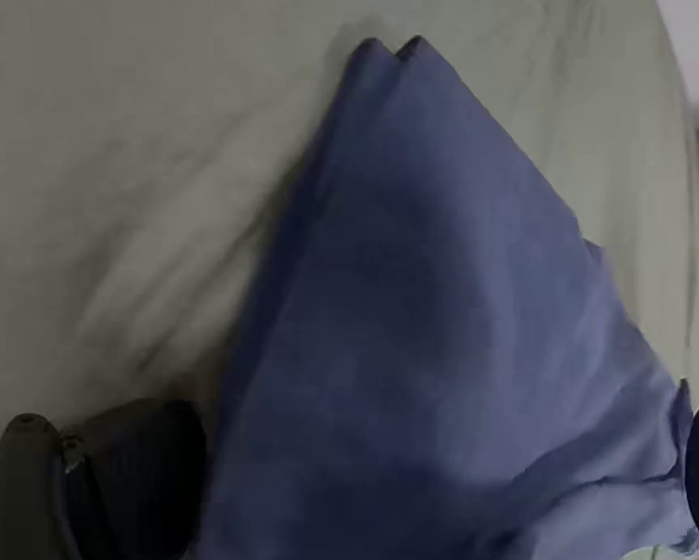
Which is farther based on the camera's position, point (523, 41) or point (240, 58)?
point (523, 41)

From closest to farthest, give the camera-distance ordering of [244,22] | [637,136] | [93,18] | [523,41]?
1. [93,18]
2. [244,22]
3. [523,41]
4. [637,136]

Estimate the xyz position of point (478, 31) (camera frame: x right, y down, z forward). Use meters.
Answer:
(0.058, -0.118, 0.190)

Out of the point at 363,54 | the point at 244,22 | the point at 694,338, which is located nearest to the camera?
the point at 244,22

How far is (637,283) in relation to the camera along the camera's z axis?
353 mm

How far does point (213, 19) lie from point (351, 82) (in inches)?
1.81

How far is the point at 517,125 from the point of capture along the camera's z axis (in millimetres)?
212

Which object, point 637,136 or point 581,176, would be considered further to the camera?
point 637,136

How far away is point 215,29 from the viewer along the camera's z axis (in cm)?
10.8

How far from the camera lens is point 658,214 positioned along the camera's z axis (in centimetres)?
43.8

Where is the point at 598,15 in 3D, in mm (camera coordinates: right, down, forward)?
(235, -252, 345)

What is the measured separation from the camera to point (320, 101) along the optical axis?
12.9cm

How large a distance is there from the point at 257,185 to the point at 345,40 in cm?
6.0

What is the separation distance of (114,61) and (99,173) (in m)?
0.027

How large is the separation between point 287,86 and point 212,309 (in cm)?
6.4

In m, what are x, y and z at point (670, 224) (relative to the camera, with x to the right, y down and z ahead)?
(0.414, -0.060, 0.496)

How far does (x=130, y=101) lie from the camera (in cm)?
9.6

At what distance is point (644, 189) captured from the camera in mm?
399

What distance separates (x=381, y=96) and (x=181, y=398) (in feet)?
0.331

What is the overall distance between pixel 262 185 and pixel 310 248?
0.021 meters

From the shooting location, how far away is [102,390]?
9.4cm

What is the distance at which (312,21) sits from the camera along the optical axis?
128mm
